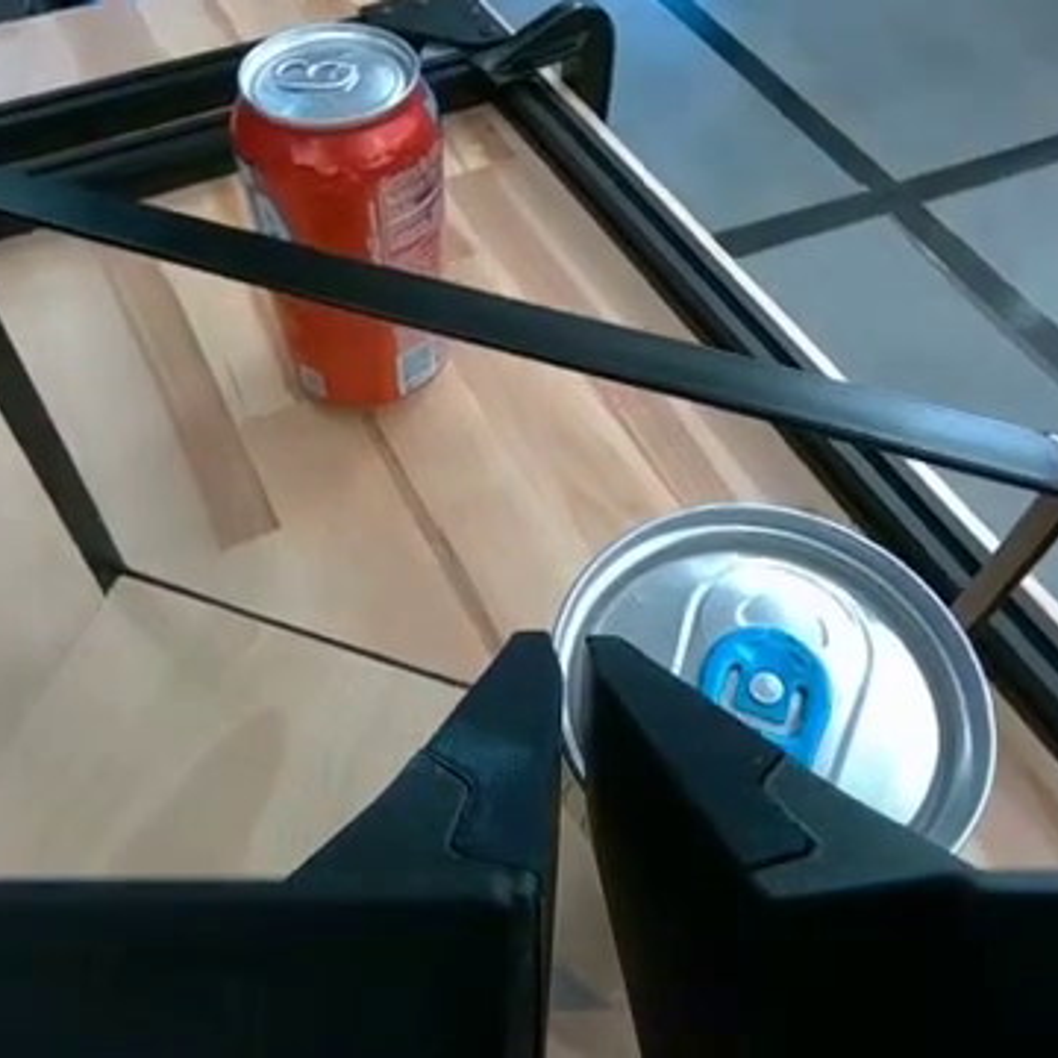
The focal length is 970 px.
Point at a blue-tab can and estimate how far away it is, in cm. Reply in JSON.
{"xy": [747, 589], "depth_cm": 12.1}
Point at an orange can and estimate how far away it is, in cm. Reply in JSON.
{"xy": [336, 113], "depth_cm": 28.0}
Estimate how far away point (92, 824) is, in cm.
23.6
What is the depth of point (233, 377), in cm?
38.2
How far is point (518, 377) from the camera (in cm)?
38.3
